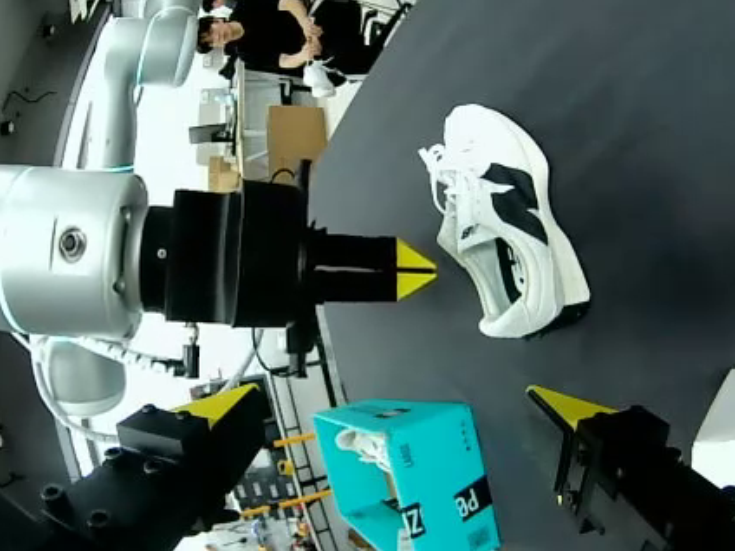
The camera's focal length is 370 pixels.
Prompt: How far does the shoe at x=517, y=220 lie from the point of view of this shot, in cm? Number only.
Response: 33.3

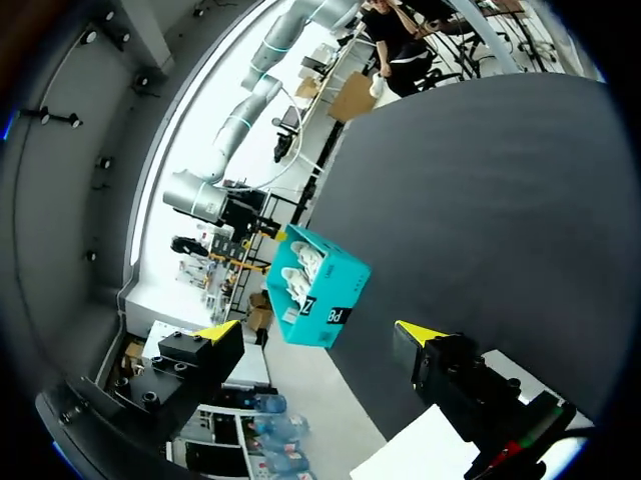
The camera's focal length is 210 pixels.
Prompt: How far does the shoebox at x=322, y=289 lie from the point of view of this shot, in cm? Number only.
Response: 53.2

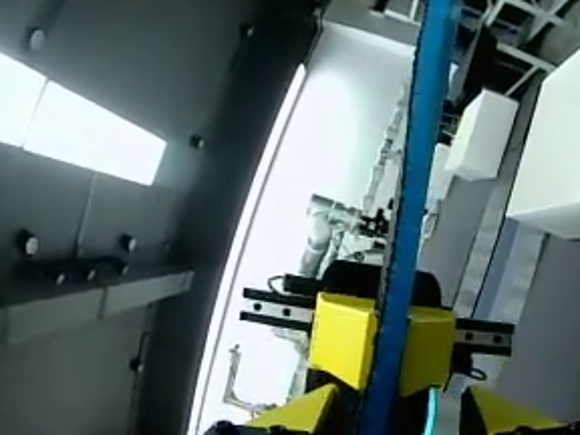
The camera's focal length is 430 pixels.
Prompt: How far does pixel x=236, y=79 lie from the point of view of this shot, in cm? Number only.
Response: 506.2

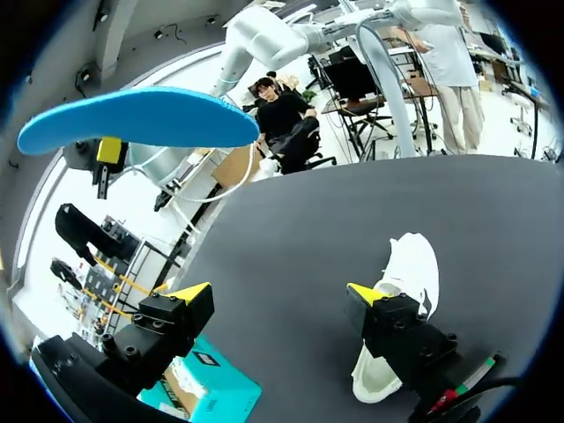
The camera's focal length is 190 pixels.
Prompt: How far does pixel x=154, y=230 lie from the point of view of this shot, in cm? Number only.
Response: 247.6

